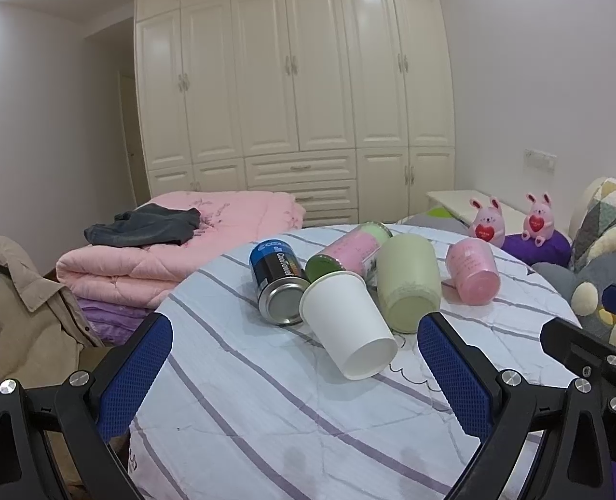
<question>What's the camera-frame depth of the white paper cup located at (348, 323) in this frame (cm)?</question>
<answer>24.0 cm.</answer>
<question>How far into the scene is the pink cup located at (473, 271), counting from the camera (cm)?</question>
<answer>30.4 cm.</answer>
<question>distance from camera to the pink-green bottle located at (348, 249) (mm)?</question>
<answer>355 mm.</answer>
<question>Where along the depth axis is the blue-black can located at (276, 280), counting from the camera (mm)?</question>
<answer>305 mm.</answer>
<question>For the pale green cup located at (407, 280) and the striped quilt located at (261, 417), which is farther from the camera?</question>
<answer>The pale green cup.</answer>
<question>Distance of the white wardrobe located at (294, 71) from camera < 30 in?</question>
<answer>No.</answer>
